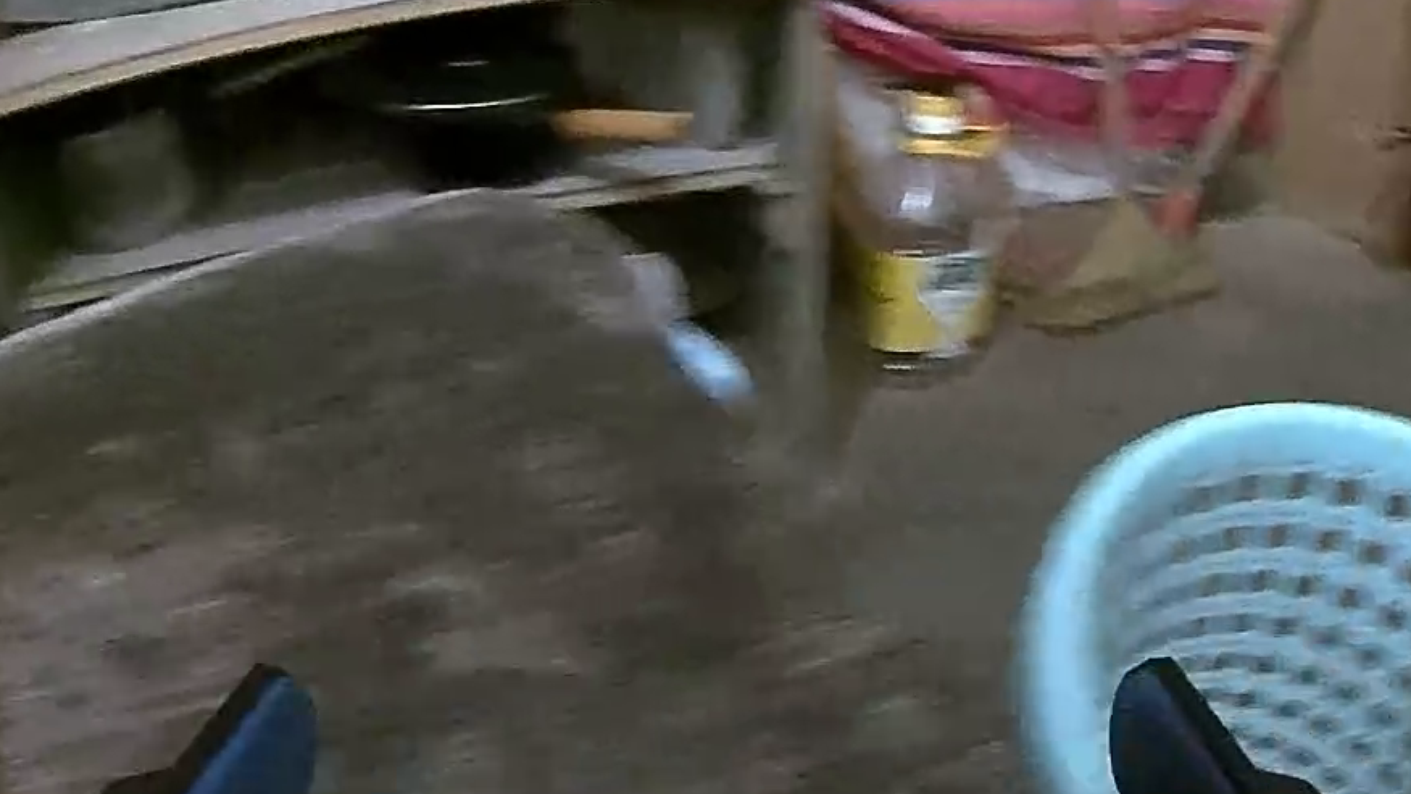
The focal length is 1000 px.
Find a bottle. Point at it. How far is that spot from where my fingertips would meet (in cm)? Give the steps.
Where the fingertips would meet: pixel (704, 661), depth ≈ 13.1 cm
Bottle: pixel (934, 228), depth ≈ 108.2 cm
Ahead = object depth − fingertip depth = 108.2 − 13.1 = 95.1 cm
Right of the fingertips ≈ 25.5 cm
Down from the fingertips ≈ -22.7 cm
Distance = √(ahead² + right² + down²) = √(95.1² + 25.5² + (-22.7)²) = 101.0 cm
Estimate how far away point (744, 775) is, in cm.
22.6
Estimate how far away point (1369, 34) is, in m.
1.272
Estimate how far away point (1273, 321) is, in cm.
125.8
